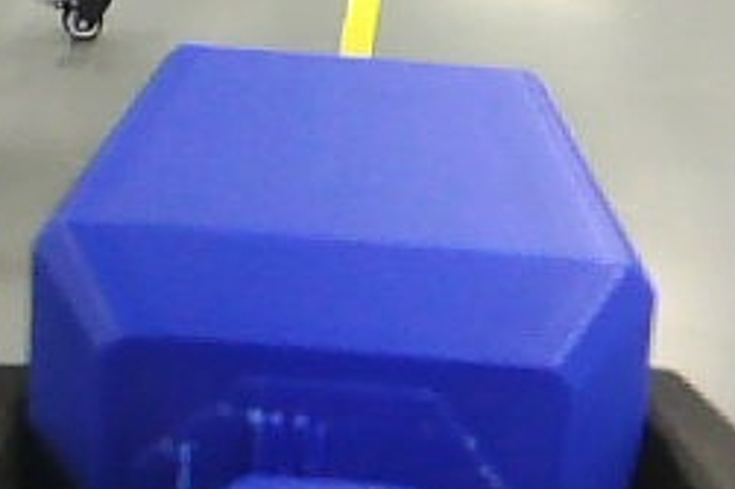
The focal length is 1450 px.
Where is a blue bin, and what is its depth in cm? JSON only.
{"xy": [344, 291], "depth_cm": 10.3}
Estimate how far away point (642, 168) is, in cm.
209.6
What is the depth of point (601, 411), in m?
0.101
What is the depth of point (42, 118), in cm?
225.7
